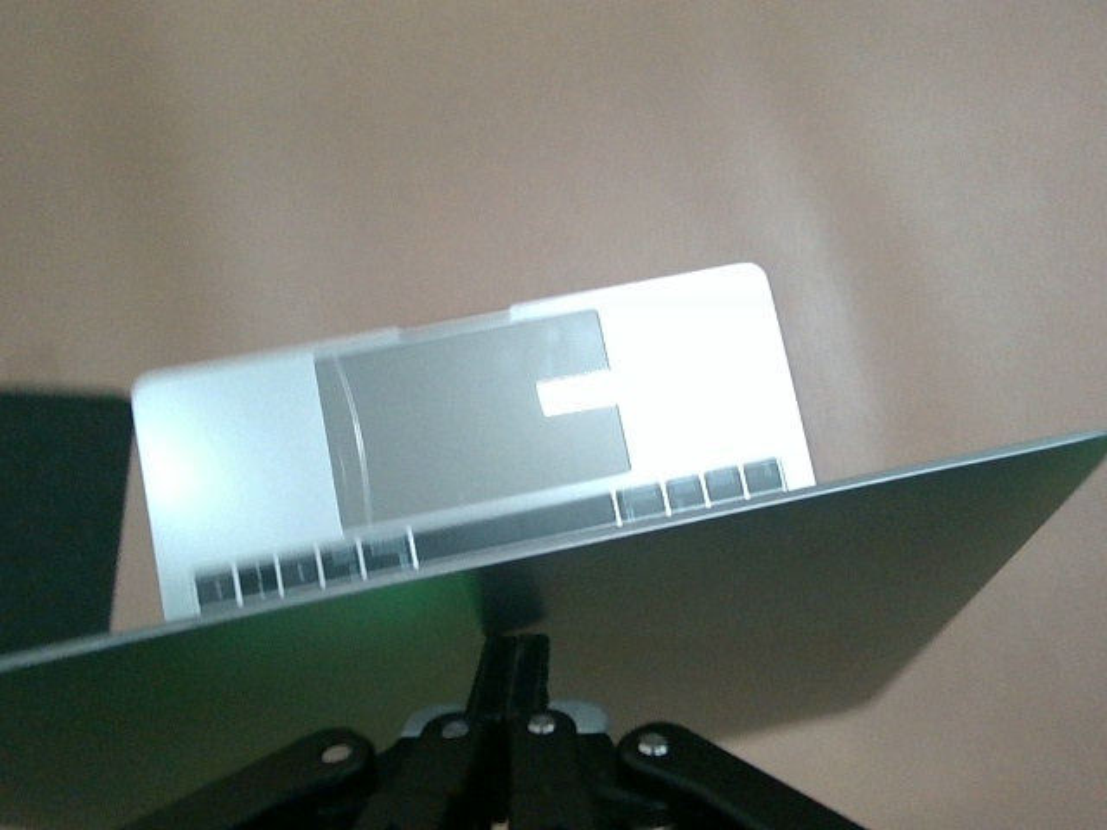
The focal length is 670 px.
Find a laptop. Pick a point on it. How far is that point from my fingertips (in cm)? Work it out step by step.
Where the fingertips would meet: at (516, 675), depth ≈ 16.4 cm
Laptop: at (524, 431), depth ≈ 31.2 cm
Ahead = object depth - fingertip depth = 31.2 - 16.4 = 14.8 cm
Right of the fingertips ≈ -0.5 cm
Down from the fingertips ≈ -5.8 cm
Distance = √(ahead² + right² + down²) = √(14.8² + (-0.5)² + (-5.8)²) = 15.9 cm
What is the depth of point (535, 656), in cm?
14.8
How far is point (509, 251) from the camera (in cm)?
32.8
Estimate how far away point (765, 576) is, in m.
0.165
